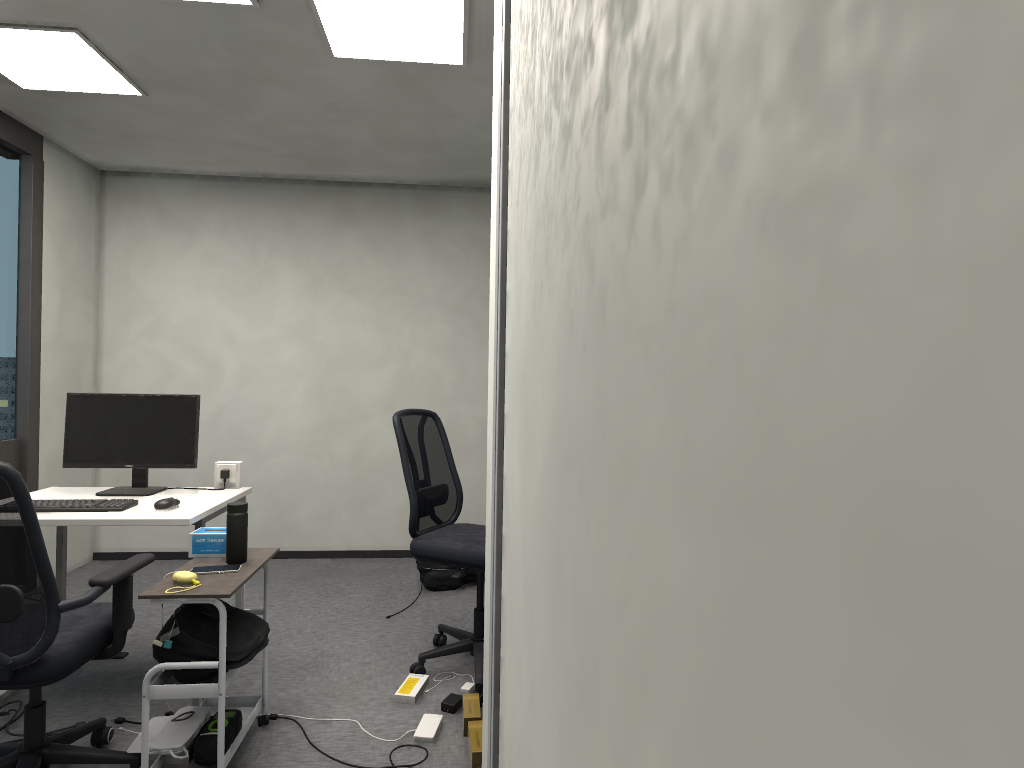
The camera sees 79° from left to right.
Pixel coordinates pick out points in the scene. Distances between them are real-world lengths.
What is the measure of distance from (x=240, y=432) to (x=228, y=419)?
0.12 m

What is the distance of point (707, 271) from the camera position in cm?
26.0

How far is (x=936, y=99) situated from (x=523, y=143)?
0.94 metres

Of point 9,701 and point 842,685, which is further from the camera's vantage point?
point 9,701

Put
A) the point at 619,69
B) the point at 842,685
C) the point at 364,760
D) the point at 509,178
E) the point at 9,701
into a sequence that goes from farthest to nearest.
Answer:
the point at 9,701 > the point at 364,760 > the point at 509,178 > the point at 619,69 > the point at 842,685

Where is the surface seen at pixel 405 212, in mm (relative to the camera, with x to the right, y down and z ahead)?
(-770, -1240, 4525)

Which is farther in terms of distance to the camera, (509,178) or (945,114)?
(509,178)

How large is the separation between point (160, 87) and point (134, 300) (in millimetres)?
1781

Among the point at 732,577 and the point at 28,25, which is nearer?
the point at 732,577

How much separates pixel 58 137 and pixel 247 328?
153.4cm

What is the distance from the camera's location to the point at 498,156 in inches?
55.78

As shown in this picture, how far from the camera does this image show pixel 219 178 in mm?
4408

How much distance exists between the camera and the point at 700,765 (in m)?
0.26

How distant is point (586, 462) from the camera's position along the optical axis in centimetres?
49.1

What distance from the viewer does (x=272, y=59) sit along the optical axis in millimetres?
2805

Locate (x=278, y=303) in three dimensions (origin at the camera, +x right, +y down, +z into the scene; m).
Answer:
(-1.658, -0.572, 4.444)

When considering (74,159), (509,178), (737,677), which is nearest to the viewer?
(737,677)

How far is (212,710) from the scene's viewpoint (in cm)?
224.3

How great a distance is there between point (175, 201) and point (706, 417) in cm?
495.9

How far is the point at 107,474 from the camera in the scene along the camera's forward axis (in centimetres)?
433.9

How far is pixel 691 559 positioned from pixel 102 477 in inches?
198.17

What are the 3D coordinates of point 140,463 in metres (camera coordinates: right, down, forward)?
(-1.580, 0.338, 2.661)

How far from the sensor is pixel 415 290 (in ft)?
14.87
